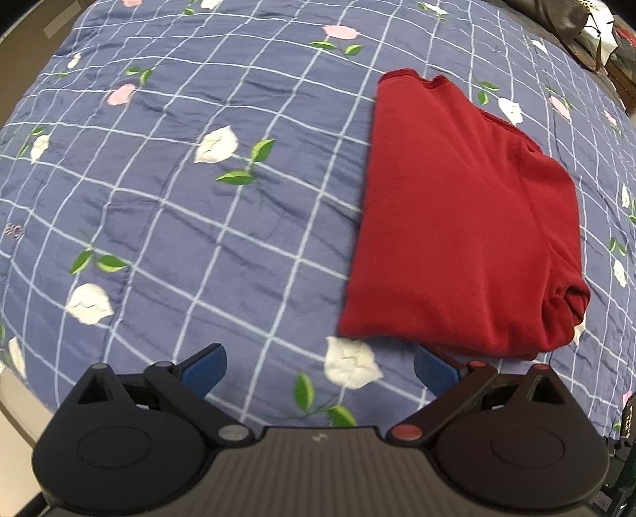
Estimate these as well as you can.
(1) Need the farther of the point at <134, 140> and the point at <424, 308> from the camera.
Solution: point at <134, 140>
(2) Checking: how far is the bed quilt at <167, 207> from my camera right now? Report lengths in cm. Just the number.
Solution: 25.0
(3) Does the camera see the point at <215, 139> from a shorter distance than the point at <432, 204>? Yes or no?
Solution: No.
